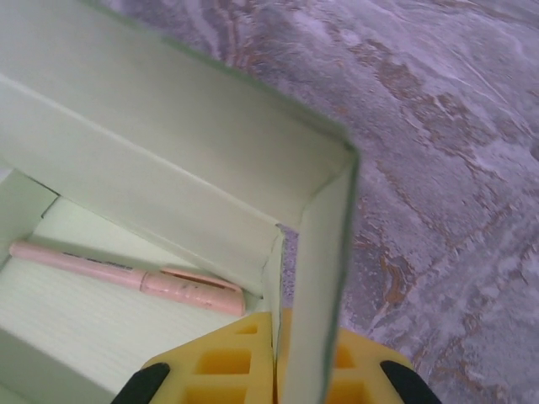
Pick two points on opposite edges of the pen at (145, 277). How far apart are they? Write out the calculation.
Actual size ≈ 13.7 cm
Edges: (11, 245), (244, 301)
Apparent size = √((244 − 11)² + (301 − 245)²) = 240 px
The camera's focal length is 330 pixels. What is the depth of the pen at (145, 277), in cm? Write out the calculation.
Distance from the camera = focal length × actual size ÷ apparent size = 330 × 13.7 ÷ 240 = 18.8 cm
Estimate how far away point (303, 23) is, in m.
0.26
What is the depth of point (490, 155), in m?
0.23
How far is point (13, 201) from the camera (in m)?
0.18
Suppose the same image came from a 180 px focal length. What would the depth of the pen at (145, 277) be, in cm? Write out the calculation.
Distance from the camera = focal length × actual size ÷ apparent size = 180 × 13.7 ÷ 240 = 10.3 cm
